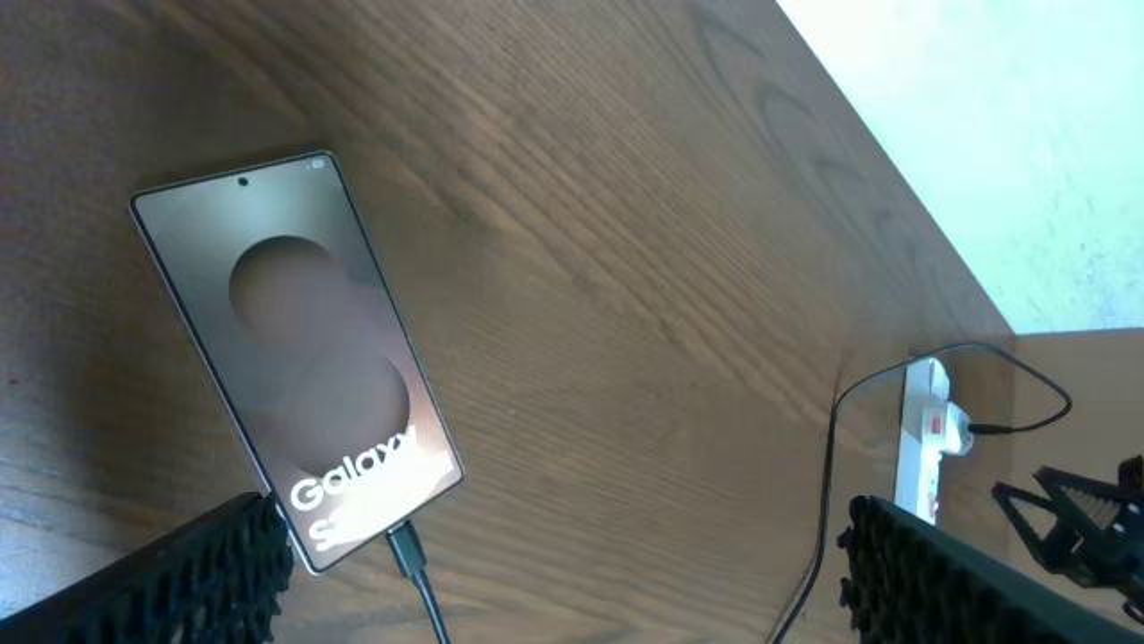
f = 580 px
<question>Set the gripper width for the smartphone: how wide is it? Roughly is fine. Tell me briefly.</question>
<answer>Something like 76 millimetres.</answer>
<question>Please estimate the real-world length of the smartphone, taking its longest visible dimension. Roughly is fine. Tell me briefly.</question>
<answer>Roughly 159 millimetres.</answer>
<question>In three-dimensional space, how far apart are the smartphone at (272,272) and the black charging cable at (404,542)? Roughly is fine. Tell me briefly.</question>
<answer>~131 millimetres</answer>
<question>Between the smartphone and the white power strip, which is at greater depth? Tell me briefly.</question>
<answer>The farther one is the white power strip.</answer>
